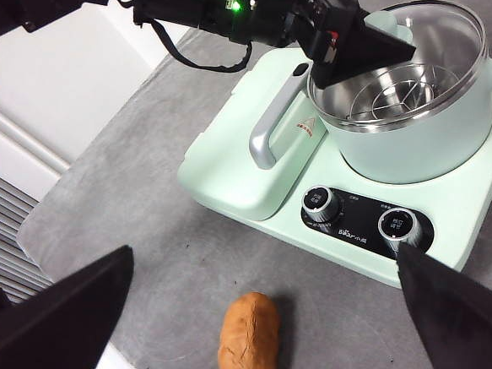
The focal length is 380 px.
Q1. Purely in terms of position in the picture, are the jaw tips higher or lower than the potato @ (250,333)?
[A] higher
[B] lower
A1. A

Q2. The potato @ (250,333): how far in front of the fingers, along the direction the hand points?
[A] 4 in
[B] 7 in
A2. B

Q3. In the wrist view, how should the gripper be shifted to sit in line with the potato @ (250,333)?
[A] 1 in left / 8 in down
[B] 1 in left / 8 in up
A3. A

